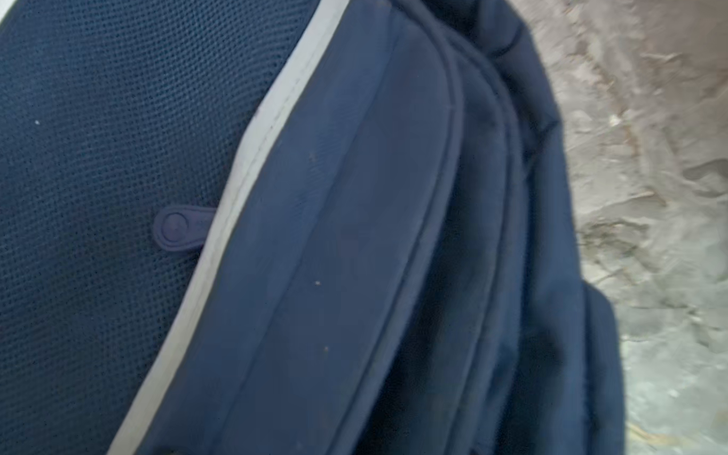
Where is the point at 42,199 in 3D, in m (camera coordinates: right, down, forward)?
(-0.103, -0.009, 0.103)

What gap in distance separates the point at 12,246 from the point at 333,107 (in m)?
0.108

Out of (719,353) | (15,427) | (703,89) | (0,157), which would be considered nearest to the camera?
(15,427)

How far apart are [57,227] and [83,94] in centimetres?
4.3

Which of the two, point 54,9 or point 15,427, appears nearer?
point 15,427

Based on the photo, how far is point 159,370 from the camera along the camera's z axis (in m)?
0.092

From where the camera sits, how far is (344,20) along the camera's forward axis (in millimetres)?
117

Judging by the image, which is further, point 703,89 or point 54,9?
point 703,89

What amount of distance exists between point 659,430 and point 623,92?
163 millimetres

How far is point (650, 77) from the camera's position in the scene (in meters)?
0.229

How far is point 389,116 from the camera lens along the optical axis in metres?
0.108

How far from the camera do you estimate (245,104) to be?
112 millimetres

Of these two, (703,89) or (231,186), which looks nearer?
(231,186)

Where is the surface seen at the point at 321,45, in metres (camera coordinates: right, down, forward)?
(-0.014, -0.052, 0.115)

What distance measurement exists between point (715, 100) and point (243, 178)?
10.12 inches

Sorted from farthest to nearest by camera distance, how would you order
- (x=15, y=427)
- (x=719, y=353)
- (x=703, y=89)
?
(x=703, y=89) → (x=719, y=353) → (x=15, y=427)

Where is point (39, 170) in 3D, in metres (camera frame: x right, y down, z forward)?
(-0.106, -0.018, 0.106)

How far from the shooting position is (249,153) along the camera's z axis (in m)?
0.105

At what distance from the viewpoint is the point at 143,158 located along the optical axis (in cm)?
10.8

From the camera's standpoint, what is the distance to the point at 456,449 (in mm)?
88

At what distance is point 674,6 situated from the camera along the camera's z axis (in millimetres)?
242

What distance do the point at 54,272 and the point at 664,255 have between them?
26.5cm
